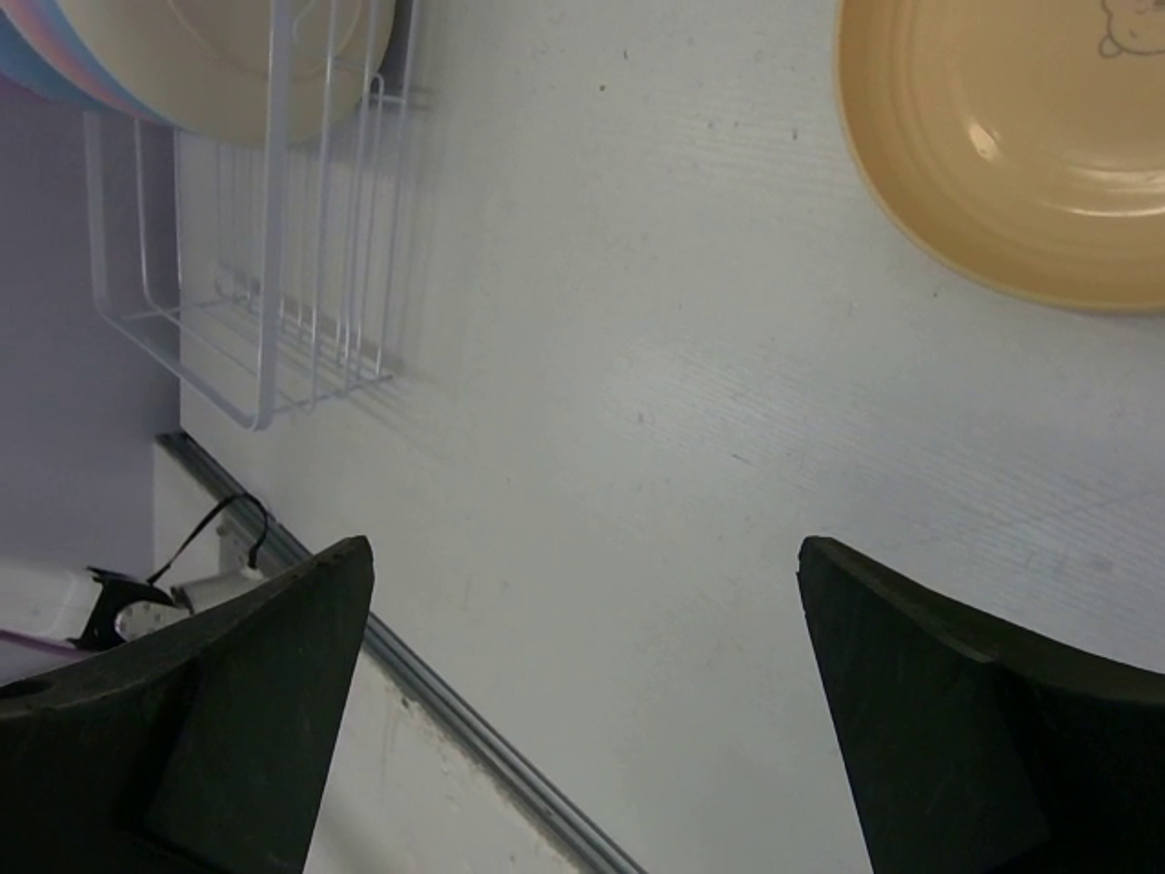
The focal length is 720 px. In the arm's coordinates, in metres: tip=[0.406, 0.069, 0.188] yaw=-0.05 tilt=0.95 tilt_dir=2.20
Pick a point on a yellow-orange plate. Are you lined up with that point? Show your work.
Yellow-orange plate: pixel (1005, 119)
Spot straight below the gripper: (899, 438)
Gap right in the image ≈ 0.032 m
Gap up in the image ≈ 0.119 m
Image right, in the arm's axes = (cos(yaw), sin(yaw)) = (cos(-0.05), sin(-0.05)) = (0.999, -0.050)
Image up, in the arm's axes = (-sin(yaw), cos(yaw)) = (0.050, 0.999)
Move = gap right * image right + gap up * image up = 0.032 * (0.999, -0.050) + 0.119 * (0.050, 0.999) = (0.038, 0.117) m
Target = tip + move = (0.406, 0.069) + (0.038, 0.117) = (0.444, 0.186) m
Length of the move = sqrt(0.038^2 + 0.117^2) = 0.123 m
Lined up (within 0.02 m)? 0.123 >= 0.02, so no
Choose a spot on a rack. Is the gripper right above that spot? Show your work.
Rack: pixel (264, 310)
Spot straight below the gripper: (899, 438)
Gap right in the image ≈ -0.323 m
Gap up in the image ≈ 0.058 m
Image right, in the arm's axes = (cos(yaw), sin(yaw)) = (cos(-0.05), sin(-0.05)) = (0.999, -0.050)
Image up, in the arm's axes = (-sin(yaw), cos(yaw)) = (0.050, 0.999)
Move = gap right * image right + gap up * image up = -0.323 * (0.999, -0.050) + 0.058 * (0.050, 0.999) = (-0.320, 0.074) m
Target = tip + move = (0.406, 0.069) + (-0.320, 0.074) = (0.086, 0.143) m
Length of the move = sqrt((-0.320)^2 + 0.074^2) = 0.328 m
Lined up (within 0.02 m)? 0.328 >= 0.02, so no
